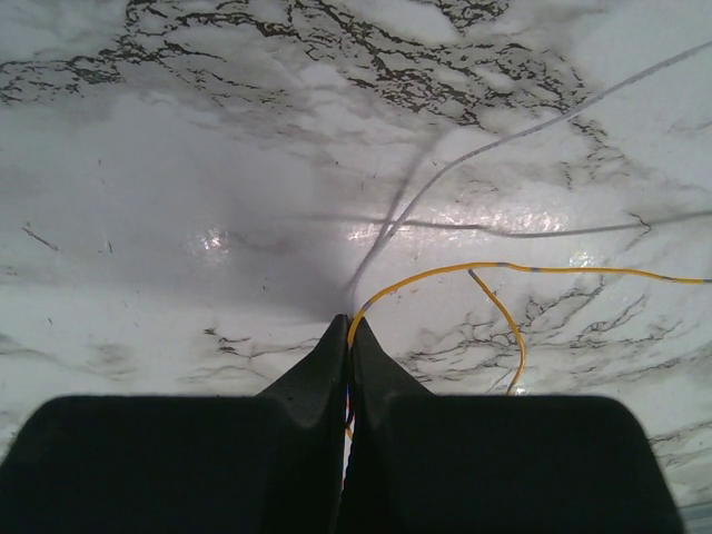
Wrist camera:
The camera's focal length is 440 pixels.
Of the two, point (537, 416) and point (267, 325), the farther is point (267, 325).
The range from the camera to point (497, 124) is twelve centimetres.
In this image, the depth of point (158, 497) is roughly three centimetres.
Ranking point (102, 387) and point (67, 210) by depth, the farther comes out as point (102, 387).
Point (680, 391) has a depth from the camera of twenty-two centimetres.
